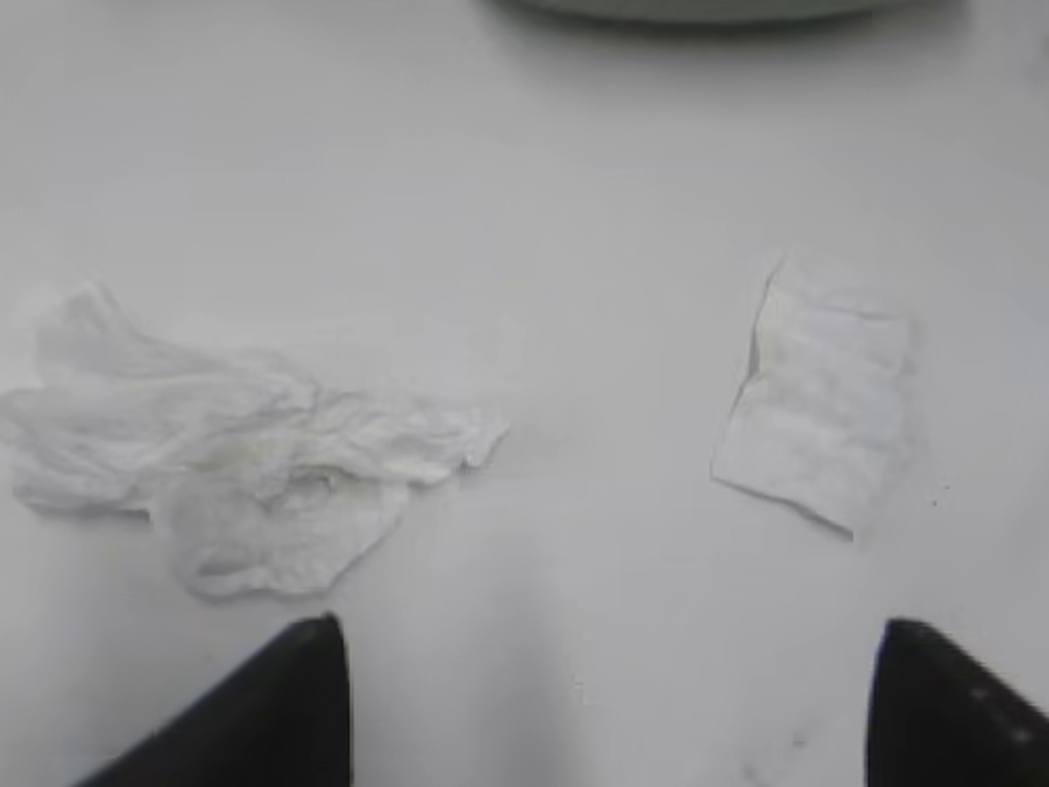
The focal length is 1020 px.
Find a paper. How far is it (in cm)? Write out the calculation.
Pixel: (269, 475)
Endpoints: (187, 585), (260, 353)
Span in pixels = sqrt((260 - 187)^2 + (585 - 353)^2) = 243 px
True span ≈ 5.9 cm
Distance from the camera = focal length * true span / span in pixels = 1020 * 5.9 / 243 = 24.8 cm
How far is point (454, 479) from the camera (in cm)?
29.2
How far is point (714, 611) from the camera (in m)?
0.32
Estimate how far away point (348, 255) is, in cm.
28.9
